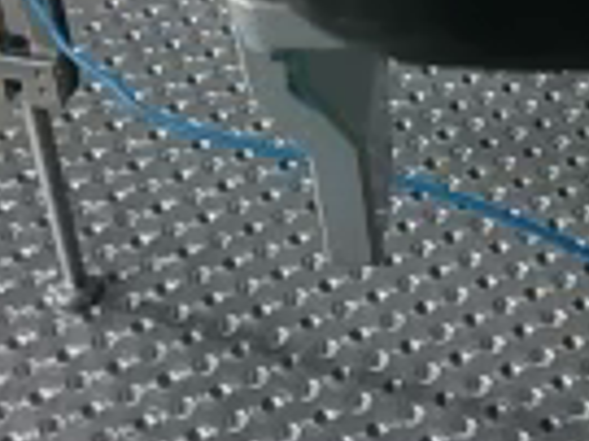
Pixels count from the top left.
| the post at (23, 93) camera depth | 46.0cm |
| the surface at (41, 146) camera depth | 47.9cm |
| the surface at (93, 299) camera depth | 53.6cm |
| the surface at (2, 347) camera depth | 52.2cm |
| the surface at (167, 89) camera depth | 62.1cm |
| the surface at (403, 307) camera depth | 52.5cm |
